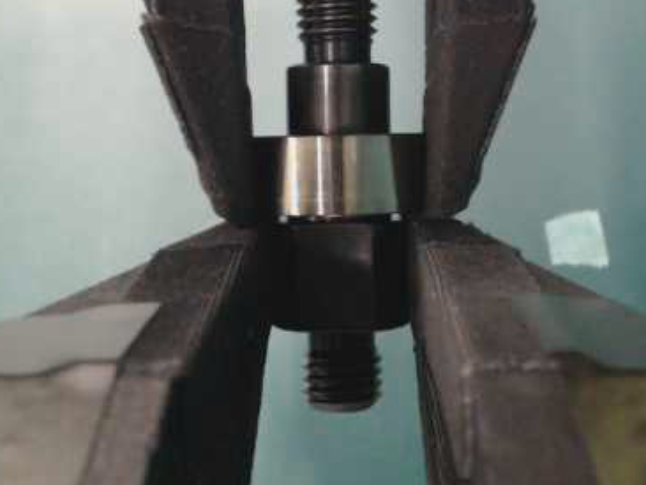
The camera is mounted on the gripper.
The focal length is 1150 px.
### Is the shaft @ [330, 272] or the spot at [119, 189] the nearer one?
The shaft @ [330, 272]

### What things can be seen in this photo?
Dark gripper fingers, a dark threaded metal part with a shiny ring, and a teal background

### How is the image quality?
The image is low in resolution and slightly soft, with dark areas that lack detail.

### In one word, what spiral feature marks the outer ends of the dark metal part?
Threads

